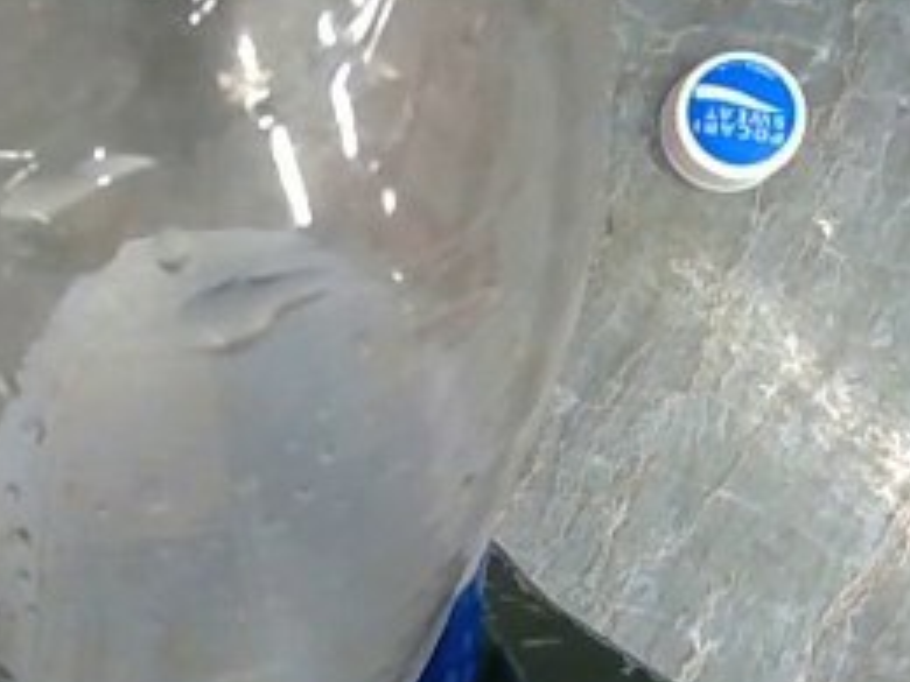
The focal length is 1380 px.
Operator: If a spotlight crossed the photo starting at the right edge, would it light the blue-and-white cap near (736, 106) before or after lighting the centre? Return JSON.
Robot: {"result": "before"}
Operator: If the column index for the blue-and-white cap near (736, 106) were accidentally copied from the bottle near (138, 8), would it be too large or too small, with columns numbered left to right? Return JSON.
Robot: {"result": "too small"}
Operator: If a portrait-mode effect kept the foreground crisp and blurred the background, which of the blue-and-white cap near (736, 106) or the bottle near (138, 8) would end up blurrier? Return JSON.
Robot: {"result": "the blue-and-white cap"}
